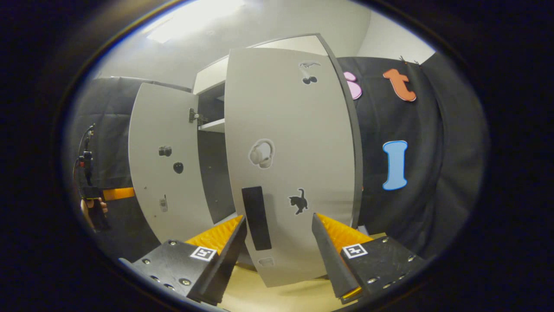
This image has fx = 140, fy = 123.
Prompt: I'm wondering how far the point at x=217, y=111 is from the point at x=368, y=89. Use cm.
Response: Around 78.8 cm

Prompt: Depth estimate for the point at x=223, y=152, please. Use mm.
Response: Around 593 mm

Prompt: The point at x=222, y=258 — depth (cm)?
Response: Around 6.8 cm

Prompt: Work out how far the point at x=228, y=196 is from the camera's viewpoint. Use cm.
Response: Around 59.5 cm

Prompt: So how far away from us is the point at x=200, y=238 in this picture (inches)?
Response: Around 3.5 in

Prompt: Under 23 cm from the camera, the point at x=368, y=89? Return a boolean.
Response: False

